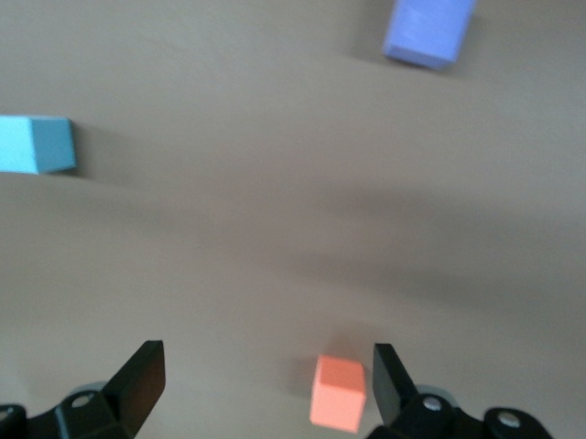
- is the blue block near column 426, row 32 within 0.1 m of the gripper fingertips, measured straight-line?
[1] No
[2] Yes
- 1
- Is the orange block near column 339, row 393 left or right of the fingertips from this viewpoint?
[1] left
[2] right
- 2
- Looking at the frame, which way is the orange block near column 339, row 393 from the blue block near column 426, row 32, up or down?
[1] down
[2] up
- 1
